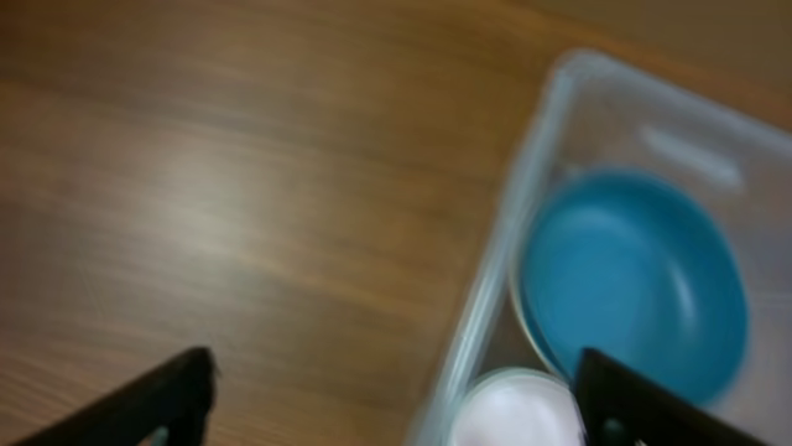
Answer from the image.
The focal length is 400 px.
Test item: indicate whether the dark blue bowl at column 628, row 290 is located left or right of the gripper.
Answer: Right.
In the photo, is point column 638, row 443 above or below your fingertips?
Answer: Below.
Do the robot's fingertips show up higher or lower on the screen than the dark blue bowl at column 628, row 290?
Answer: Lower.
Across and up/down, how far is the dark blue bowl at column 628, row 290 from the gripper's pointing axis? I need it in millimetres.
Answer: 218 millimeters to the right, 149 millimeters down.
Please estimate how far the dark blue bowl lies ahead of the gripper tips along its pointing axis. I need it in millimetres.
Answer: 240 millimeters.
